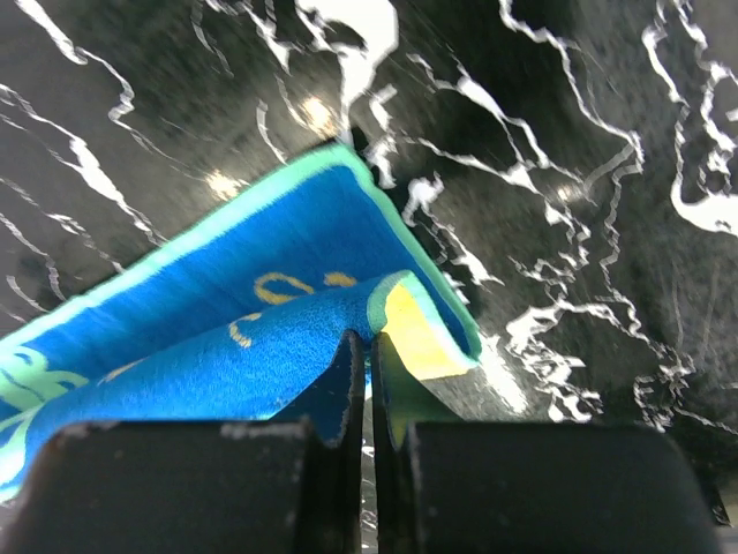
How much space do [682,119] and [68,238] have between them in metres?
0.25

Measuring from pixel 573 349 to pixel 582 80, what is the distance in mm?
117

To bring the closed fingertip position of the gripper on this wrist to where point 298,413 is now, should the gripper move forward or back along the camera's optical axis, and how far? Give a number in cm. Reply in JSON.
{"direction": "back", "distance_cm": 6.7}

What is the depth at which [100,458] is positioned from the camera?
0.107 feet

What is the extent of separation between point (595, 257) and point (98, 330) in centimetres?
25.8

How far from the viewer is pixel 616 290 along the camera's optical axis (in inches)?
7.02

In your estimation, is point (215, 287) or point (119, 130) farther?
point (215, 287)

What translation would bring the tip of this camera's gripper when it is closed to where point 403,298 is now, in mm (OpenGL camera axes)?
(13, 13, -23)

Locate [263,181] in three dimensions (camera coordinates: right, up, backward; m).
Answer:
(-0.043, 0.039, -0.174)

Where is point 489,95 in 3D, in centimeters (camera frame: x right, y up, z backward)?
(3.6, 5.8, -14.0)

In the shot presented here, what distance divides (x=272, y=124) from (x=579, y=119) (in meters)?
0.10

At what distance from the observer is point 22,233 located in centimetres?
21.8

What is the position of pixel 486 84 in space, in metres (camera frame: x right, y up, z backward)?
(0.035, 0.061, -0.139)

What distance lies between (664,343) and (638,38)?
12.6 centimetres

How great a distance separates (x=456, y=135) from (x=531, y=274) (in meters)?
0.07

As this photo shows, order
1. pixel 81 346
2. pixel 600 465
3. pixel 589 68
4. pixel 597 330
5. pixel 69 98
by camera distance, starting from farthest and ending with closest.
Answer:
pixel 81 346
pixel 597 330
pixel 69 98
pixel 589 68
pixel 600 465

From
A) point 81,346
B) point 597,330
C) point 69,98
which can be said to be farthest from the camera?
point 81,346

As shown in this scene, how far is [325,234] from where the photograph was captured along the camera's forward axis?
0.19m

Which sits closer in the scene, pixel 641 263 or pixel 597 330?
pixel 641 263

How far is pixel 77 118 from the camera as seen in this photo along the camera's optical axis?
0.564ft

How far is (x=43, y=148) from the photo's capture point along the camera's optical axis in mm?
183

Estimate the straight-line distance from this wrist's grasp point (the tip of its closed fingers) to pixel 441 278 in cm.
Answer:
5.4

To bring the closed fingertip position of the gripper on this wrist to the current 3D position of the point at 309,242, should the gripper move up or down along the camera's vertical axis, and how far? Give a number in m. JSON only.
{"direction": "up", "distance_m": 0.036}

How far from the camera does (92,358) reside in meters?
0.27

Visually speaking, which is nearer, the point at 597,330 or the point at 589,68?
the point at 589,68

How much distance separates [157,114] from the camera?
0.542ft

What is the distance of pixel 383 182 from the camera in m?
0.17
